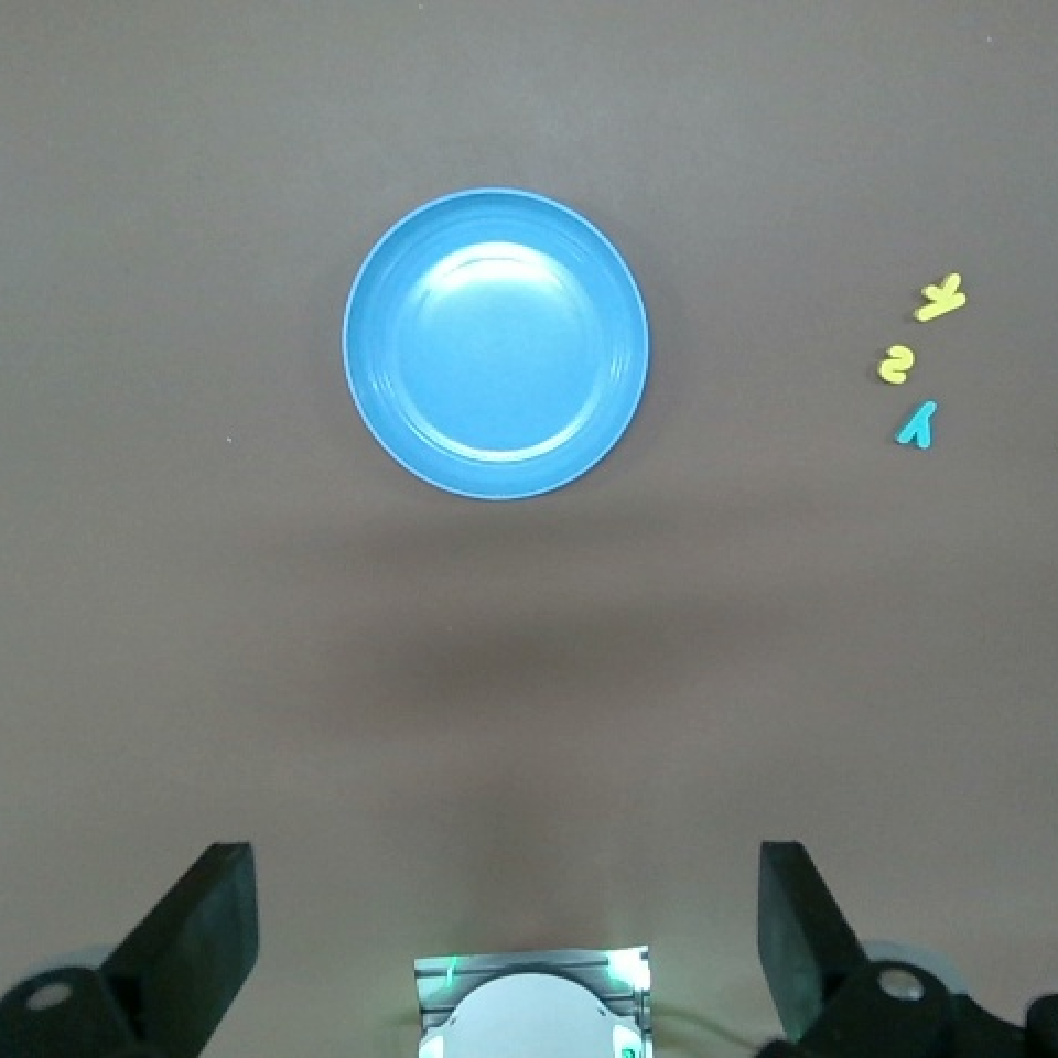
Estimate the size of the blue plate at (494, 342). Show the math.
Actual size ≈ 19.9 cm
Edge pixels: (495, 188), (495, 499)
Apparent size = 499 - 188 = 311 px
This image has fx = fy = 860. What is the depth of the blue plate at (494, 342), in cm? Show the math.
Distance from the camera = focal length · actual size / apparent size = 860 · 19.9 / 311 = 55.0 cm
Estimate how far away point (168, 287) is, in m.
0.561
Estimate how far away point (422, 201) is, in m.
0.552
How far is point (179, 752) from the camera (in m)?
0.649
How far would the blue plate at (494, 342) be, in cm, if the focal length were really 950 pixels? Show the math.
Distance from the camera = focal length · actual size / apparent size = 950 · 19.9 / 311 = 60.8 cm
